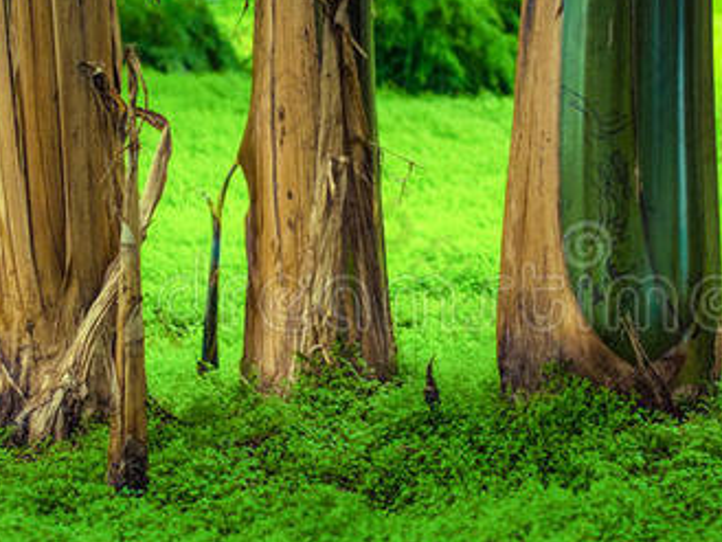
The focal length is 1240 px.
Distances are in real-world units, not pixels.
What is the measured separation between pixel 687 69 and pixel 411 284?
2.26 meters

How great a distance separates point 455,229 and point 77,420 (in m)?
3.07

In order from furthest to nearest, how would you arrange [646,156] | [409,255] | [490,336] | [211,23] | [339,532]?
[211,23] → [409,255] → [490,336] → [646,156] → [339,532]

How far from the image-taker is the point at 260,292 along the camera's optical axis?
4.71 metres

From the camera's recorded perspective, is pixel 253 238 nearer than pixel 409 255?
Yes

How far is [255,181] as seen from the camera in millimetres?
4704

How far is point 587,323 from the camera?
4.43m

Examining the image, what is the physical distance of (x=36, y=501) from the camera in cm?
395

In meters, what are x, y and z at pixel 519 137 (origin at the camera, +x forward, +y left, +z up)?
(4.58, -0.59, 0.50)

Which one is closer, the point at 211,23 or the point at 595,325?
the point at 595,325

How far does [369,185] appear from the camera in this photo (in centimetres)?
469

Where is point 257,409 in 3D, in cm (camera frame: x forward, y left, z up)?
(454, 37, -50)

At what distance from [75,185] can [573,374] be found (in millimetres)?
1863

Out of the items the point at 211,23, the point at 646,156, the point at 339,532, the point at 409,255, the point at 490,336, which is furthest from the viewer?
the point at 211,23

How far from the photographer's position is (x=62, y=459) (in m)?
4.20

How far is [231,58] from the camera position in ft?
32.7

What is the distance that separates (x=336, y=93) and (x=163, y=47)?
536 centimetres

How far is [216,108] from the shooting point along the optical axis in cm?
874

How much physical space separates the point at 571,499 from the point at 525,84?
1573mm

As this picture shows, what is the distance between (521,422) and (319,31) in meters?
1.59

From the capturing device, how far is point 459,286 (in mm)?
6269

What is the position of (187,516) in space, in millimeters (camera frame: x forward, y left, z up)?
(3835, 526, -749)
